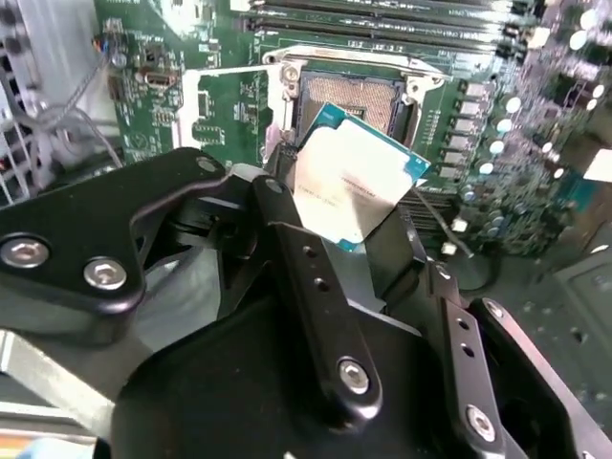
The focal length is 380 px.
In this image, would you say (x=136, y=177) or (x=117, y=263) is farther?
(x=136, y=177)

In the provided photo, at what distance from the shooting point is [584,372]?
0.193 metres

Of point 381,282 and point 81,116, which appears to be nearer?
point 381,282

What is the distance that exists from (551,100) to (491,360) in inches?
7.15

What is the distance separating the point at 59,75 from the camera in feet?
0.778

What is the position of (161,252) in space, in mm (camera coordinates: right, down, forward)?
(-39, 7, 102)

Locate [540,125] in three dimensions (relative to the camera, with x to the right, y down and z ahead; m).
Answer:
(0.142, -0.061, 0.226)

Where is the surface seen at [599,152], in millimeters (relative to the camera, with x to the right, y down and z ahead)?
(162, -41, 206)

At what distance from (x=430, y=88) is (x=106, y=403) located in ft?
0.710

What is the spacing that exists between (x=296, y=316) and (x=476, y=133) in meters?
0.204

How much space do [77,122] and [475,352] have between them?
10.92 inches

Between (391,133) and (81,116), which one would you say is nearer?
(391,133)

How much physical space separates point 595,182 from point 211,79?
0.799 ft

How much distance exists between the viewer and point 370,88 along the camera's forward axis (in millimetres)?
217

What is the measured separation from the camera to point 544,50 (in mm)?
202

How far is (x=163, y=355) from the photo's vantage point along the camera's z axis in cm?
6.2

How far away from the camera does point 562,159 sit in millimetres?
233

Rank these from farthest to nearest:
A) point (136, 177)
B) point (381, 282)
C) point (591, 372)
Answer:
point (591, 372) > point (381, 282) > point (136, 177)

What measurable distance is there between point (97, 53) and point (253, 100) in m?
0.099

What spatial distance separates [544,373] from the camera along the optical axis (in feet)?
0.317

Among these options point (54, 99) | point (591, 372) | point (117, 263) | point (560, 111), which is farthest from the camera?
point (54, 99)

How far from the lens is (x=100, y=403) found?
58 millimetres

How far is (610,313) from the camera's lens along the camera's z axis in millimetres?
196
